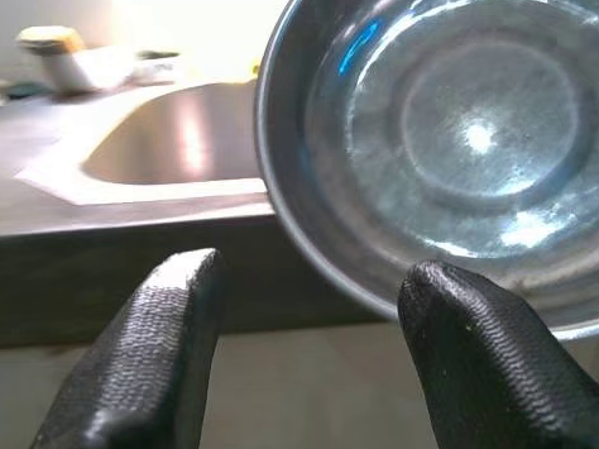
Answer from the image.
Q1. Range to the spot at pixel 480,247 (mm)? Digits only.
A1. 172

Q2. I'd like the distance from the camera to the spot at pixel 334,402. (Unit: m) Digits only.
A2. 0.394

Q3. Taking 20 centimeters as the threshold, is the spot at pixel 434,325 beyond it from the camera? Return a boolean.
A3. false

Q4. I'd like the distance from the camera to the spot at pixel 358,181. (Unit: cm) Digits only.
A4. 18.1

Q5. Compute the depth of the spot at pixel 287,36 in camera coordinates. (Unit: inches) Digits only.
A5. 6.4

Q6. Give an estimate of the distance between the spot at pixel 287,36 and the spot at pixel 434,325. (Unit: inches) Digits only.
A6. 4.4

